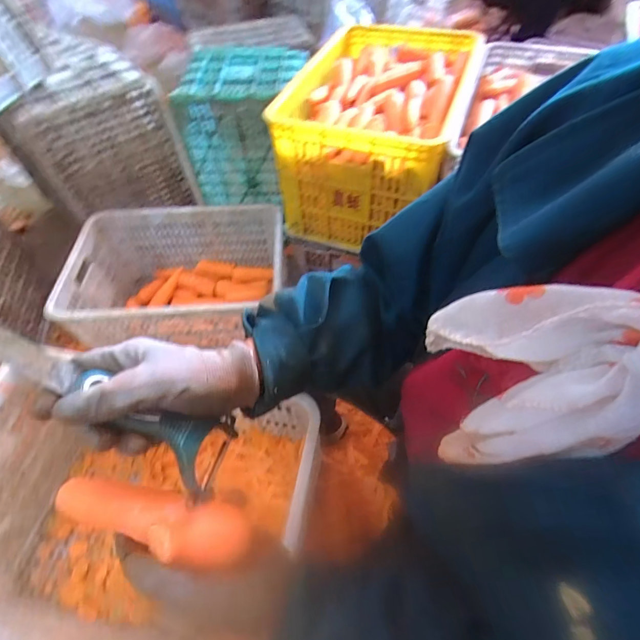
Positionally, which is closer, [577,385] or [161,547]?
[577,385]

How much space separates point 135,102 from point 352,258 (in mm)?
756

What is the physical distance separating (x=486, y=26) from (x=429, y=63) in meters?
1.331

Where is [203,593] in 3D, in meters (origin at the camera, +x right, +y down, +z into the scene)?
(-0.081, 0.189, 0.254)

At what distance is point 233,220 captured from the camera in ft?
3.494

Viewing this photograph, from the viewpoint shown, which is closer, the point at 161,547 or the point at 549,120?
the point at 549,120

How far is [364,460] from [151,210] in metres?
0.870

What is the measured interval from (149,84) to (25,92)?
30.4cm

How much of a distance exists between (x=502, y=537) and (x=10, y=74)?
1.391 meters

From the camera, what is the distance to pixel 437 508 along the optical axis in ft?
1.000

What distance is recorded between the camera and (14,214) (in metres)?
1.531

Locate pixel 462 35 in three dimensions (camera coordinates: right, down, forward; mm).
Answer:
(354, -706, 907)

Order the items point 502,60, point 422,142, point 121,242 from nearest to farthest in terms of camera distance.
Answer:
point 422,142 → point 502,60 → point 121,242

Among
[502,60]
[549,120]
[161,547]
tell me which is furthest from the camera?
[502,60]

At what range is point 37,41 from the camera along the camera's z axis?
998 mm

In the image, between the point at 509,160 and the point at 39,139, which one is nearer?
the point at 509,160

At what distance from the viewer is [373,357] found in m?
0.350

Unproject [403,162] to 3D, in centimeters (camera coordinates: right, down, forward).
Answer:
(15.6, -29.5, 68.3)

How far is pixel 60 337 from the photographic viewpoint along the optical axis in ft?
3.589

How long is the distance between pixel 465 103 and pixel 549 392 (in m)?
0.960

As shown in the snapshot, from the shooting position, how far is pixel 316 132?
2.266 ft

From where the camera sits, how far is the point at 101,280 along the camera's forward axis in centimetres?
101.2

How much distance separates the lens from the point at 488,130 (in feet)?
0.802
